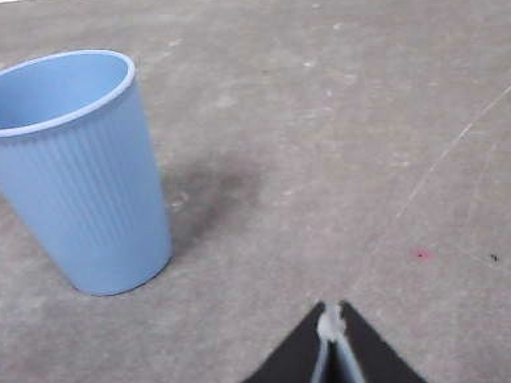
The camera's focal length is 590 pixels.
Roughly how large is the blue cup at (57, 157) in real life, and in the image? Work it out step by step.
Real span ~ 12.2 cm
Endpoints: (35, 59), (88, 292)
Span in the image = sqrt((88 - 35)**2 + (292 - 59)**2) = 239 px
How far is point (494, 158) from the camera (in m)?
0.363
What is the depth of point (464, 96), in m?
0.428
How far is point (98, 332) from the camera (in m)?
0.292
